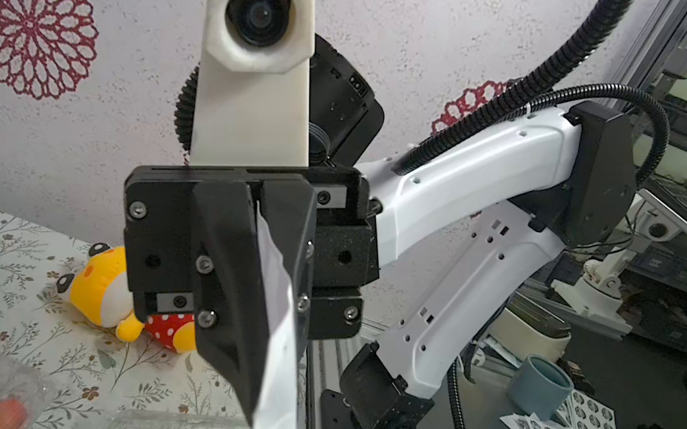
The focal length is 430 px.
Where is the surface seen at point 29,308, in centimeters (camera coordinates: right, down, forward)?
(-39.7, 11.2, 49.3)

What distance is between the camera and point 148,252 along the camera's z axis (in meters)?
0.151

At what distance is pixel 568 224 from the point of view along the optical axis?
0.373 meters

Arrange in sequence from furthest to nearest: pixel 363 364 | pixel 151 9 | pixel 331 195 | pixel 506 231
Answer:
pixel 151 9, pixel 363 364, pixel 506 231, pixel 331 195

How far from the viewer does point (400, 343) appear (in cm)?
42.9

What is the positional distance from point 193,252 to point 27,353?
44.5cm

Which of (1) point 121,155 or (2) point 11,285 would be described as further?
(1) point 121,155

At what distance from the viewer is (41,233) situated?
0.620 meters

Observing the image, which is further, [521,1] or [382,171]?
[521,1]

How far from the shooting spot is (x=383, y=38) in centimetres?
62.6

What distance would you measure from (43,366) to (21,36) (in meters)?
0.461

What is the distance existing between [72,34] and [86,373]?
0.456m

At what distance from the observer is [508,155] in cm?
32.9

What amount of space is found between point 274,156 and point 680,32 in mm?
680

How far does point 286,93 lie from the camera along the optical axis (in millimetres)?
155

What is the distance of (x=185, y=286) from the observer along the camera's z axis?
0.159 meters

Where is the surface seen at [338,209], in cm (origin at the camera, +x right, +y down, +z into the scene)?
(-0.3, -0.2, 16.6)

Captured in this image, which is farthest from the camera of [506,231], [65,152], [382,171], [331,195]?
[65,152]

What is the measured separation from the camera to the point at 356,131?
0.793ft

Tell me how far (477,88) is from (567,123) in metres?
0.333

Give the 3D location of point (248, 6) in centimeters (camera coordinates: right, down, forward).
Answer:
(-3.2, -6.3, 13.8)

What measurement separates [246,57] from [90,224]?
69.5 cm

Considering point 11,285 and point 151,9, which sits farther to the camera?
point 151,9
